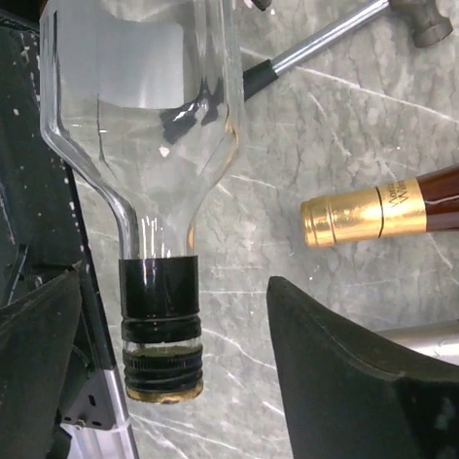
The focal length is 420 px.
Question: How far is the gold cap at pixel column 381, row 211 from me, looking through this camera, in centimetres? No need to be exact. Digits only.
Answer: 22

Question: i wonder if the gold cap at pixel column 381, row 211 is wider than 1.4 cm
Answer: yes

Question: How far does the camera sit from the small hammer at pixel column 430, row 24, in centimetres? No need to be exact. Digits only.
Answer: 21

